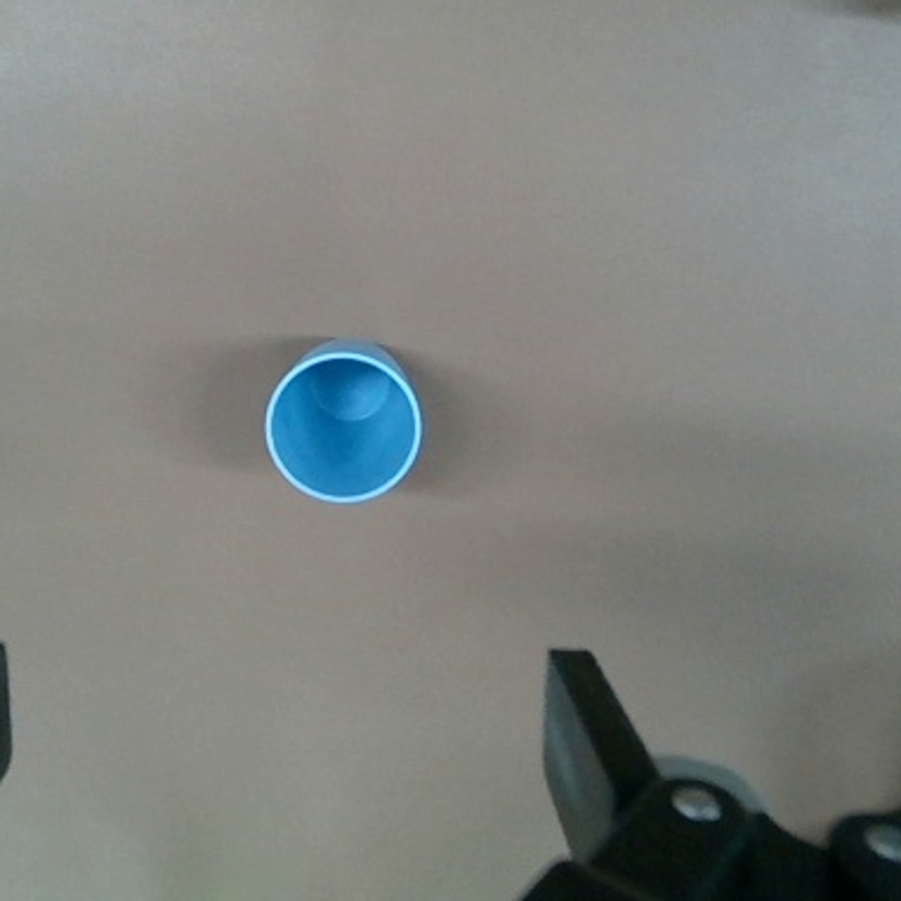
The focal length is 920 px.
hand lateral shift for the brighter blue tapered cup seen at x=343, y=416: right by 0.5 inches
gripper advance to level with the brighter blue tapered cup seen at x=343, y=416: 15.7 inches
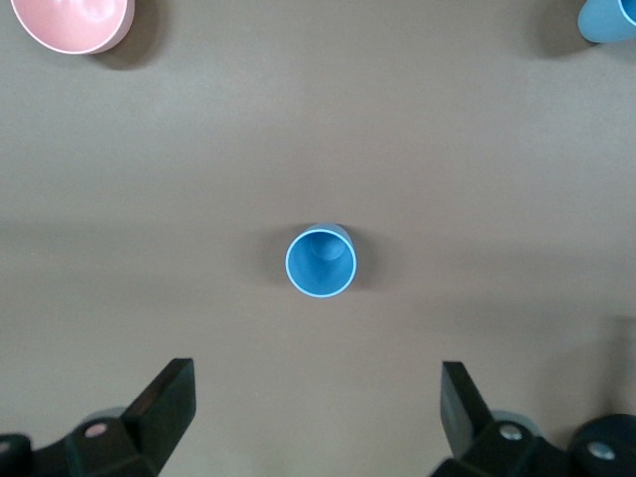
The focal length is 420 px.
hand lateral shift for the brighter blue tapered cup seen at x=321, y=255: left by 0.9 inches
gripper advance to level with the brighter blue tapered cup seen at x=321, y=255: 15.8 inches
